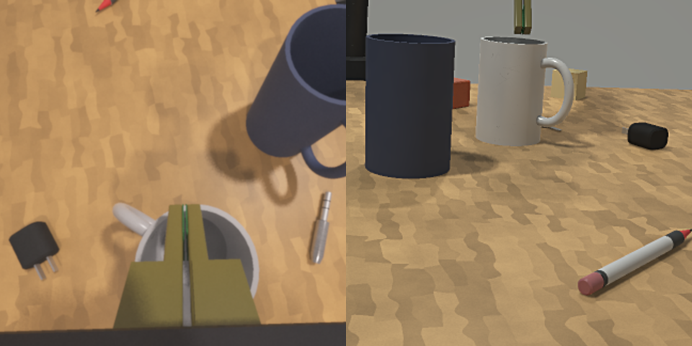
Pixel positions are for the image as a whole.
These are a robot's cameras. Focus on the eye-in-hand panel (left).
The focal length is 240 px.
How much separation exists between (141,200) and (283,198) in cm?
14.4

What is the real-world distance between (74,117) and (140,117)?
0.073m

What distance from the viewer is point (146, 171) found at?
0.254 metres

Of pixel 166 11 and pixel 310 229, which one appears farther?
pixel 166 11

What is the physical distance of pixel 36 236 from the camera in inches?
8.84

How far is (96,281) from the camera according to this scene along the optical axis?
0.234 m

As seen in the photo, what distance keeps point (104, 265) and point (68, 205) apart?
71 mm

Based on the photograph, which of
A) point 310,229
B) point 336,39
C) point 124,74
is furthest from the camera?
point 124,74

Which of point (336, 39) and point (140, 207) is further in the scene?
point (140, 207)

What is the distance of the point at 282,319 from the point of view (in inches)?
8.44

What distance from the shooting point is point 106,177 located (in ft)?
0.838

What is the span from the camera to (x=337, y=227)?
0.747 feet

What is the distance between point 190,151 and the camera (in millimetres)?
255

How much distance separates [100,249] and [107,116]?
5.55 inches

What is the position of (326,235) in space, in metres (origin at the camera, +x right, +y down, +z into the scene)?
(0.144, 0.058, 0.218)

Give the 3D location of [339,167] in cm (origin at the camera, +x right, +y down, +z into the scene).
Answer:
(12.7, -0.4, 17.6)

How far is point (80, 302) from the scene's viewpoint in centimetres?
23.1

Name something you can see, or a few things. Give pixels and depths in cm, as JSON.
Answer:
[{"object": "plug", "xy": [321, 231], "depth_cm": 21.8}, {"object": "mug", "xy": [333, 68], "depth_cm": 19.6}]
